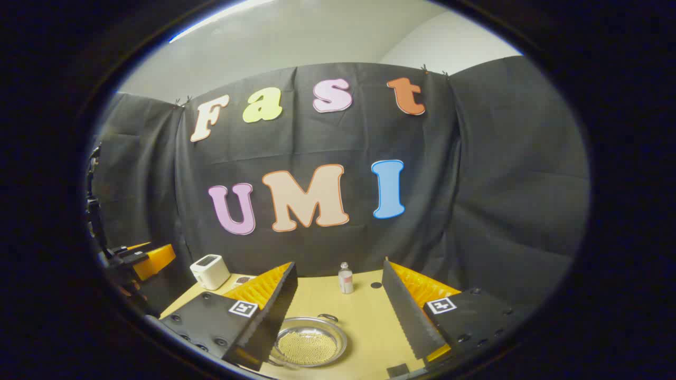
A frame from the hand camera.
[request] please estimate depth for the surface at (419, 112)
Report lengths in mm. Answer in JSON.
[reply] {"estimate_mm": 793}
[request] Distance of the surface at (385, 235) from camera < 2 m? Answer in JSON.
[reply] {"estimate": true}
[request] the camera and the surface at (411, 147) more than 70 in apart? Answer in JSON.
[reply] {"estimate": false}
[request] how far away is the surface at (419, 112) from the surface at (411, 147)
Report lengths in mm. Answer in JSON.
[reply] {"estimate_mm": 269}
